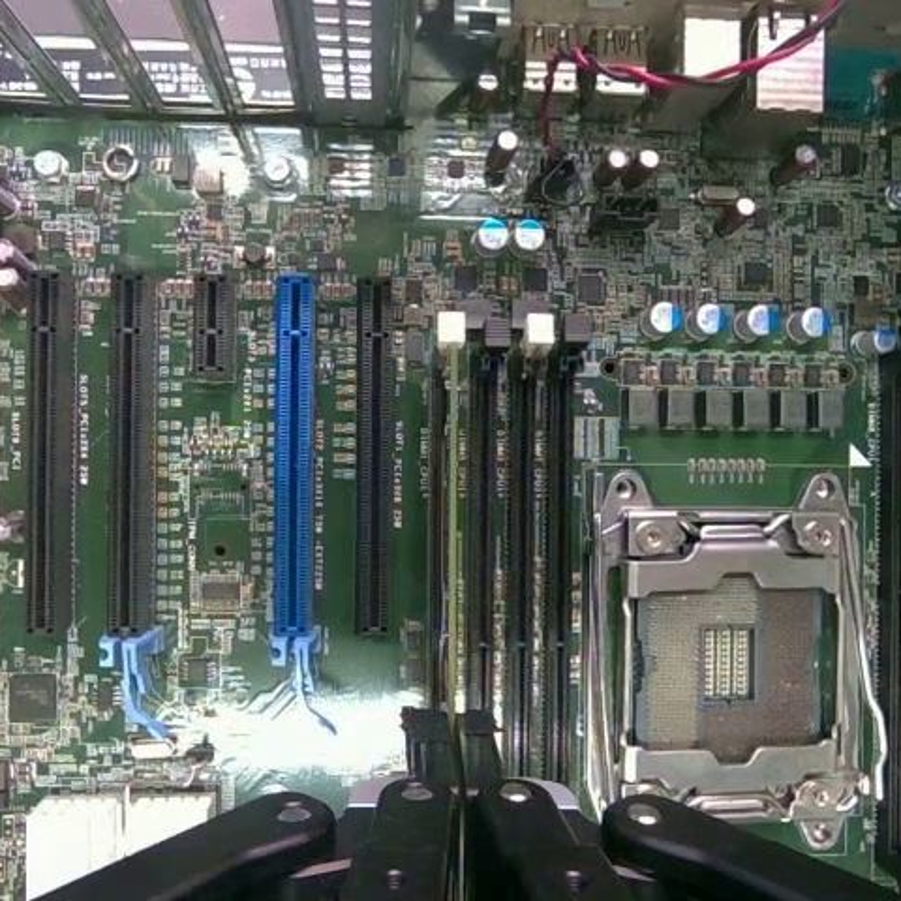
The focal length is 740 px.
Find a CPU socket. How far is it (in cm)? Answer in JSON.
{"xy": [731, 639], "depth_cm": 20.0}
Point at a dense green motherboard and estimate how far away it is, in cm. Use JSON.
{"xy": [723, 423], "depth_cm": 19.6}
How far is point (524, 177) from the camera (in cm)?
20.0
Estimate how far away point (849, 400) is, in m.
0.20
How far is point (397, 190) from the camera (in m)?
0.20
